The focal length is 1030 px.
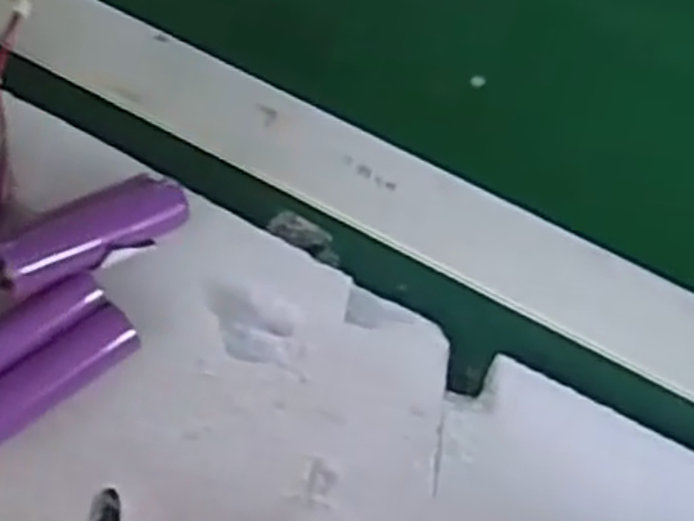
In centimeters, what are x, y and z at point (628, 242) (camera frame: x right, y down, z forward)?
(13.6, -1.0, 53.9)

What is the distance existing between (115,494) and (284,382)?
69mm

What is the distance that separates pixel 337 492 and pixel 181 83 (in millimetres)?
177

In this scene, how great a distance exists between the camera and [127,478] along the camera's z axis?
1.099 feet

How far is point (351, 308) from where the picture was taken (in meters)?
0.375

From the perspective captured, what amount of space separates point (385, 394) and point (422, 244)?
0.069 metres

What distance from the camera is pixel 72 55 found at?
1.307 ft

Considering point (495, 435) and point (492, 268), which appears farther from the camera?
point (492, 268)

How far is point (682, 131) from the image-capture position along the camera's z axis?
1.766 feet

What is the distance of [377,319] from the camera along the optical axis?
373mm

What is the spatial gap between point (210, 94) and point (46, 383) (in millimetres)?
144

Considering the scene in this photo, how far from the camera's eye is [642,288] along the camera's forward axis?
403 millimetres

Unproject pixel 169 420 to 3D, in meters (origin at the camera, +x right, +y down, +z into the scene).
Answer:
(-0.061, 0.054, 0.345)

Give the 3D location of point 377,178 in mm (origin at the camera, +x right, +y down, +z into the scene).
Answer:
(10, -33, 409)

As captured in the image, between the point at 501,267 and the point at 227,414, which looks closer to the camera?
the point at 227,414

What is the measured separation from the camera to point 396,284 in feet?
1.275

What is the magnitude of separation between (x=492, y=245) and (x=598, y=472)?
0.090 meters

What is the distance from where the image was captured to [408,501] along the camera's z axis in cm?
34.5

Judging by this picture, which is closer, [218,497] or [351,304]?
[218,497]

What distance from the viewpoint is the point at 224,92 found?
41.8 cm

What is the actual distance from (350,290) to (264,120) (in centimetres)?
8.5
